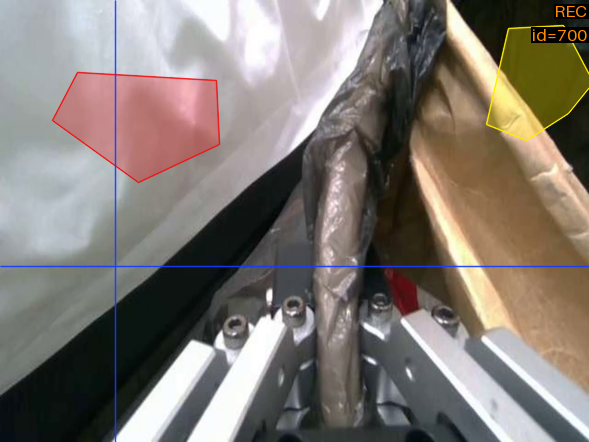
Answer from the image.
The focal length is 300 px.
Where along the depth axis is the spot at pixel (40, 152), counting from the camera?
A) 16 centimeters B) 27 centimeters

A

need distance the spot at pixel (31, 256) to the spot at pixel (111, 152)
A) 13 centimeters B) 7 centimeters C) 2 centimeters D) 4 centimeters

B

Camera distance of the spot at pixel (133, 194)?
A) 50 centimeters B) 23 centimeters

B

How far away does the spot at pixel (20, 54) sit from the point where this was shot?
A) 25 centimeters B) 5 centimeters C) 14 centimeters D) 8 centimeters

C

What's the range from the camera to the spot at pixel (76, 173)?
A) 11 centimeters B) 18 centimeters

B

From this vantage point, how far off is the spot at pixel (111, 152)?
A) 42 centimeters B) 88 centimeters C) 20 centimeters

C

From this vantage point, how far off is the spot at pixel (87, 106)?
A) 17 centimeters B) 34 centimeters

A

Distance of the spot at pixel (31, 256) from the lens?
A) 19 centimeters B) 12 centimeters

A

